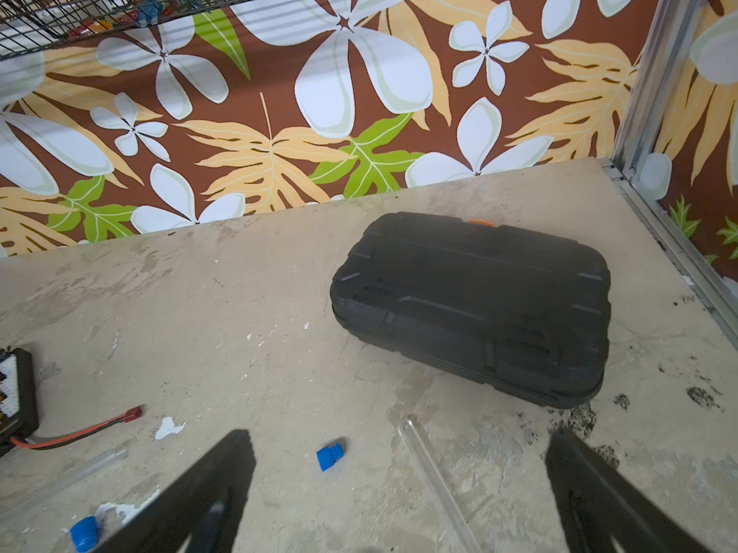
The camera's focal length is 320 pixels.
- on the wrist cam picture how far up or down is the blue stopper @ (84, 532) from where the fingers aim
Measure in mm.
- Should be 223 millimetres down.
- Which side of the fingers is the black case @ (487, 302) on, and how far over in mm?
- About 75 millimetres to the right.
- How far away does the blue stopper @ (84, 532) sit from the point where this was shot in mm?
- 272 millimetres, roughly.
- What's the z-distance of the black case @ (487, 302) from the camera in mm?
- About 275 millimetres.
